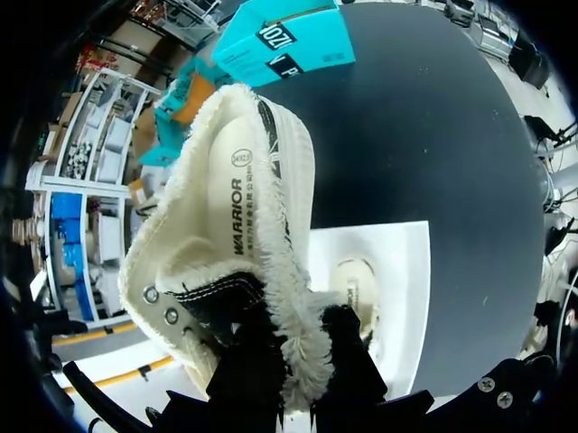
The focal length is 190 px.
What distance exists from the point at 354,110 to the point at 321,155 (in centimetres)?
11.5

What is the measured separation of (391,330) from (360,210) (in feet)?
0.716

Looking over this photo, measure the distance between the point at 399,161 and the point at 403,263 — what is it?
16.7cm

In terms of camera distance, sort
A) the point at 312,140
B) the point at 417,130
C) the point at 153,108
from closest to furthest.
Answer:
the point at 417,130 < the point at 312,140 < the point at 153,108

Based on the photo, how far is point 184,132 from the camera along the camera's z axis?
1322 millimetres

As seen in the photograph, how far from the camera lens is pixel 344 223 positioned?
310 millimetres

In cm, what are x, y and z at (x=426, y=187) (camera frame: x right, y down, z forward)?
(21.6, -5.6, 25.3)

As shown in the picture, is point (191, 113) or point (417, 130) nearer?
point (417, 130)

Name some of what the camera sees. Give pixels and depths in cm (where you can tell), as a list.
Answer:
- white shoebox [398, 262]: 26.6 cm
- shoe [236, 226]

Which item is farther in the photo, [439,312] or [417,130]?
[417,130]

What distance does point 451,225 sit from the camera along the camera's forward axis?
0.233m

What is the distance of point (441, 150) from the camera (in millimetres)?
239

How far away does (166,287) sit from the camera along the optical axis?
0.237 ft

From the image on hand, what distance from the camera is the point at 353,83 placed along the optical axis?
305 mm

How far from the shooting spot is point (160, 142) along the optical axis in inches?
40.09

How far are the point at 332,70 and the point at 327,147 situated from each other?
205 millimetres

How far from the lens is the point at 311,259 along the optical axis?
324mm

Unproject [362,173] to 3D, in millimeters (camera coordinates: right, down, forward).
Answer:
(115, -80, 300)
